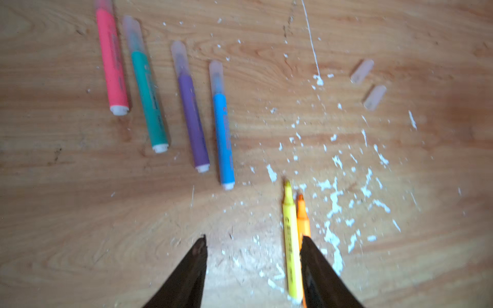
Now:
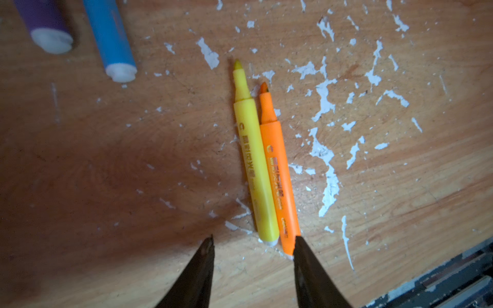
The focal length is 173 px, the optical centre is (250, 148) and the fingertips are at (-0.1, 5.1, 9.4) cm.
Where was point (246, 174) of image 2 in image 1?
[285, 249]
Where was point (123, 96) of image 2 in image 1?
[225, 194]
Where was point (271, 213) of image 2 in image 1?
[299, 279]
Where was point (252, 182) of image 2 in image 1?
[290, 256]
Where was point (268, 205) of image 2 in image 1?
[298, 272]
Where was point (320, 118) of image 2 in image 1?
[331, 215]
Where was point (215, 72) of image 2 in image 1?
[273, 183]
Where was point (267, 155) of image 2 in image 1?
[299, 239]
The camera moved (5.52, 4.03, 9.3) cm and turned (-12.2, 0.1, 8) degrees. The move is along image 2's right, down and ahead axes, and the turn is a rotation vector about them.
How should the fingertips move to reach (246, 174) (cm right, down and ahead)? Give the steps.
In image 1: (285, 249)
Lens distortion: small
With the camera's turn undone = (285, 249) rotated by (12.2, -0.1, -8) degrees = (292, 199)
Disparity in x = 292 - 246 = 46 px
Pixels from centre = 292 - 250 = 42 px
Depth = (focal length * move right - pixels from centre * move ahead) / disparity = (173 * 5.52 - 42 * 9.3) / 46 = (954.96 - 390.6) / 46 = 564.36 / 46 = 12.3 cm
Right of the camera = (x - centre x) * depth / focal length = (246 - 250) * 12.3 / 173 = -0.3 cm
Down from the camera = (y - centre y) * depth / focal length = (174 - 148) * 12.3 / 173 = 1.8 cm
Offset = (right, down, depth) - fingertips = (-0.3, 1.8, 12.3) - (-0.1, 5.1, 9.4) = (-0.2, -3.3, 2.9) cm
Would the fingertips close on that exact spot? no
